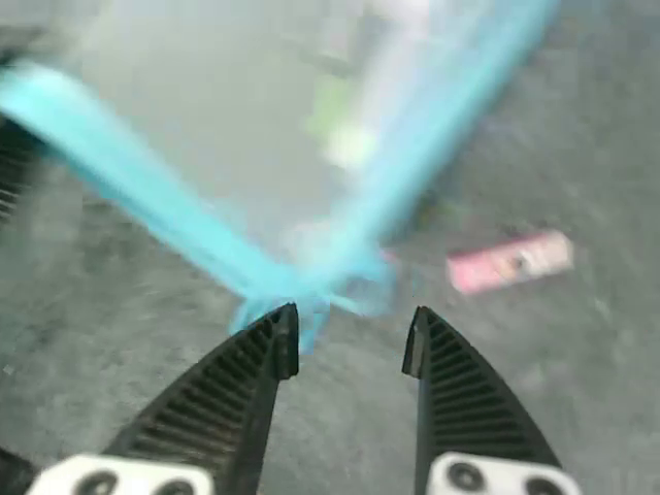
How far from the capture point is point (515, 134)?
9.23 inches

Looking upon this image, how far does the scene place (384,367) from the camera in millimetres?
260

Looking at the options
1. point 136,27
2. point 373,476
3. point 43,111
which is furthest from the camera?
point 373,476

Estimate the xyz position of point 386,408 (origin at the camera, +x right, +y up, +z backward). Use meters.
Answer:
(0.026, -0.092, -0.266)

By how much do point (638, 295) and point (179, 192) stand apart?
0.803 feet

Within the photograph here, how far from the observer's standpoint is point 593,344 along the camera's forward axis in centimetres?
26.2

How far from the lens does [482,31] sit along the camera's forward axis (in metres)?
0.223

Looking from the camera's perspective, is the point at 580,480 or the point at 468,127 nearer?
the point at 468,127

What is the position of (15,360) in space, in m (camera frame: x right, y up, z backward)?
(-0.175, -0.061, -0.250)

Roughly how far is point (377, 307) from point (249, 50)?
14.5 cm

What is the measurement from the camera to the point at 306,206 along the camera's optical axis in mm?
238

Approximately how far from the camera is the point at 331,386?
0.261 m

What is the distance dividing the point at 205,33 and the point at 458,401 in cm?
20.0

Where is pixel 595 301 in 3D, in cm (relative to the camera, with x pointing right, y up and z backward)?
(14.0, -2.9, -25.6)

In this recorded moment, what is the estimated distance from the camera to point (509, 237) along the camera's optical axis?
0.807ft

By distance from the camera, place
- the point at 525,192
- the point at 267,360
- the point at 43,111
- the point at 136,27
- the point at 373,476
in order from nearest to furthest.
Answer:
the point at 267,360 < the point at 43,111 < the point at 136,27 < the point at 525,192 < the point at 373,476

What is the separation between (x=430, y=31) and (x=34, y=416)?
0.292m

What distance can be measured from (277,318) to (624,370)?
23.5cm

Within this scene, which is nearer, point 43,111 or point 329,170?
point 43,111

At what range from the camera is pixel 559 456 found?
0.910 feet

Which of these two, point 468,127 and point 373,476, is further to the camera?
point 373,476

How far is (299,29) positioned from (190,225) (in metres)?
0.122

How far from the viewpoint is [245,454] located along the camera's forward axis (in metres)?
0.087
